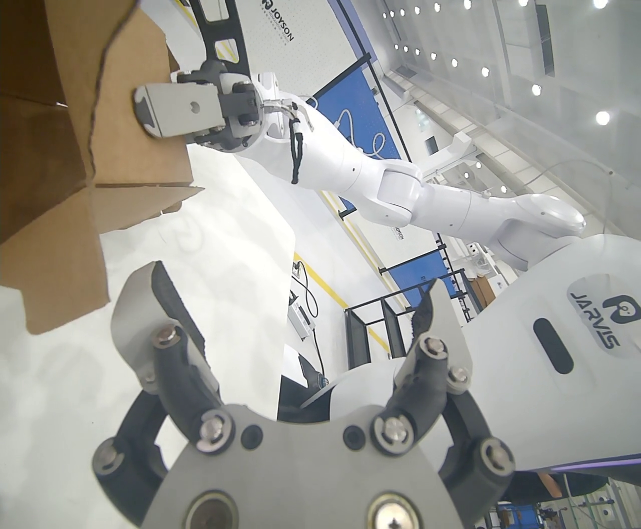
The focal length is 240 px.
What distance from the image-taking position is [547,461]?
0.252 meters

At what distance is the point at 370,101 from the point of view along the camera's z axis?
2473 millimetres

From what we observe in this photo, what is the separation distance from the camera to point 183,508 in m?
0.044

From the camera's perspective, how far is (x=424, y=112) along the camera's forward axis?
519.7 cm

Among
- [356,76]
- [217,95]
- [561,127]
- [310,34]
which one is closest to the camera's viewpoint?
[217,95]

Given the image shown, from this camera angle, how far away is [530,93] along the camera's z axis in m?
3.439

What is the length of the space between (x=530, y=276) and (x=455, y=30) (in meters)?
6.136

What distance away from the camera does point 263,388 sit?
40.0cm

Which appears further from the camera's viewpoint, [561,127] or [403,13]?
[403,13]

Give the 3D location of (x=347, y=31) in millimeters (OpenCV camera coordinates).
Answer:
(381, -2186, 2081)

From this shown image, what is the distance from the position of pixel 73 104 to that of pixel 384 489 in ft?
0.415

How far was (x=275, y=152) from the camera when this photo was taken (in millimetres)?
280

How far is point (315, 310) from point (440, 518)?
6.221ft

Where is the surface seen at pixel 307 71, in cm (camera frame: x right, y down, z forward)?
(1.8, -199.7, 235.0)

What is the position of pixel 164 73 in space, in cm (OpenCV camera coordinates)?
(-7.1, -9.8, 11.4)

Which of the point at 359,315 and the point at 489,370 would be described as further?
the point at 359,315

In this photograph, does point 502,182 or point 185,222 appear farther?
point 502,182

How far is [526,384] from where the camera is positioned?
274 mm

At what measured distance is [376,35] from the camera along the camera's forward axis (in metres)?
4.895

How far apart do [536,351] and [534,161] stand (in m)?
5.418

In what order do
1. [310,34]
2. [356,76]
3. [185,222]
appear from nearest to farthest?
[185,222] < [310,34] < [356,76]

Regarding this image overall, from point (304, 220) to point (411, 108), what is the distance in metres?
4.668

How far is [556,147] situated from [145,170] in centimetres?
563.1
